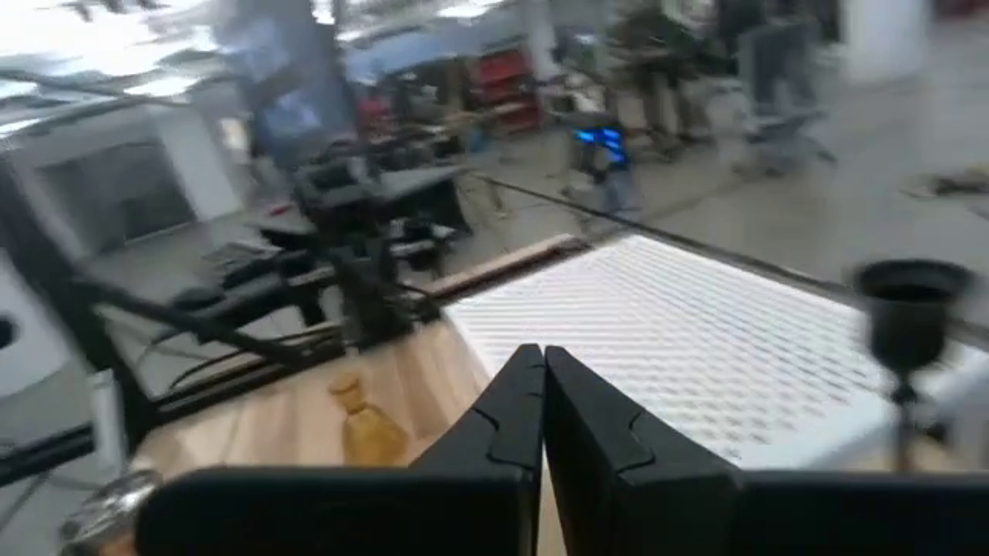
### What is the lateral distance, with direction, from the gripper tips to the black holder near <912, 317>? (Unit: mm)
right by 120

### Distance from the end of the fingers to the amber holder near <367, 433>, please. (Unit: mm)
449

